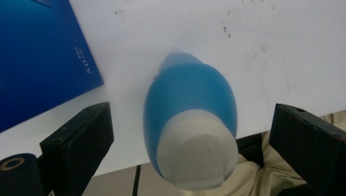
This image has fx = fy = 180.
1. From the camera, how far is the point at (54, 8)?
Somewhere near 18.5 centimeters.
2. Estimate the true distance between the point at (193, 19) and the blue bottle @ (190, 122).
That's roughly 19.8 centimeters.
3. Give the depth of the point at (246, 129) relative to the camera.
Close to 26.9 centimeters.
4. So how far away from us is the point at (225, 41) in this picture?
23.7 centimeters or so.
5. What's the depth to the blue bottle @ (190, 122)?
Looks like 6.8 centimeters.
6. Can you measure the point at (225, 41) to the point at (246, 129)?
My estimate is 13.4 centimeters.
